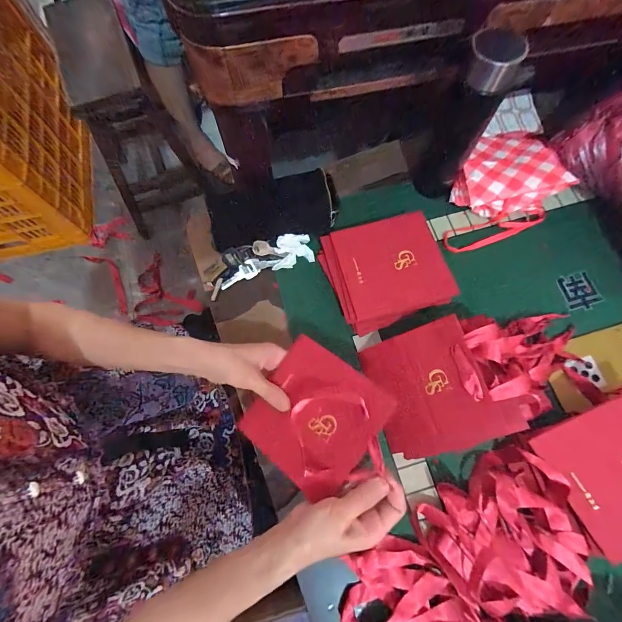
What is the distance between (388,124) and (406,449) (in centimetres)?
46.0

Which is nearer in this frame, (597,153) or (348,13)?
(348,13)

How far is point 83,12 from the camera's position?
34.99 inches

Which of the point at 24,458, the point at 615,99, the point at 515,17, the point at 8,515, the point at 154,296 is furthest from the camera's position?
the point at 154,296

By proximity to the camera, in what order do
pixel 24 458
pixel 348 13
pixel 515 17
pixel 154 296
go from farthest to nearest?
pixel 154 296 > pixel 515 17 > pixel 348 13 > pixel 24 458

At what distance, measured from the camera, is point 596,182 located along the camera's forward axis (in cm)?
49.9

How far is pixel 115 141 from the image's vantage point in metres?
1.084

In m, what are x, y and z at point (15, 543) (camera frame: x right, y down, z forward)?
(-0.224, 0.176, 0.231)

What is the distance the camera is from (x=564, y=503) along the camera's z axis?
0.363 m

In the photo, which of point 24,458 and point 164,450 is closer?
point 24,458

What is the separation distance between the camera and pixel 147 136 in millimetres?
1069

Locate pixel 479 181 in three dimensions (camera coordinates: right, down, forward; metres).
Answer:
(0.252, -0.192, 0.485)

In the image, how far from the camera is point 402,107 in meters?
0.455

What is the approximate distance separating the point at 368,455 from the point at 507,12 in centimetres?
51.1

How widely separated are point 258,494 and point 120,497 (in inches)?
8.27

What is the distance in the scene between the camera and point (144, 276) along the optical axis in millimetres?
1016

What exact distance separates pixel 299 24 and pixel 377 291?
11.96 inches

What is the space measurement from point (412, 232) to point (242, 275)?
0.259 metres

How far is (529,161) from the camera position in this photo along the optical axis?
495mm

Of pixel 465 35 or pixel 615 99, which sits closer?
pixel 465 35

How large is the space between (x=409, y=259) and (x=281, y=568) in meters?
0.390

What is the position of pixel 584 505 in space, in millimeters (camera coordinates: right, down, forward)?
(311, 222, 359)

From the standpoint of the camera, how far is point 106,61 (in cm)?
99.2
